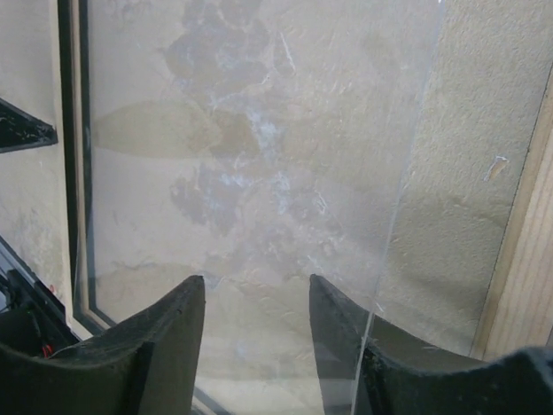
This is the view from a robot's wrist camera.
Operator: Follow the gripper's pointing line: does it get within 0.63 inches of the pane?
Robot: No.
Operator: Along the approach axis only, how far from the fingertips to the pane?
Robot: 3.8 inches.
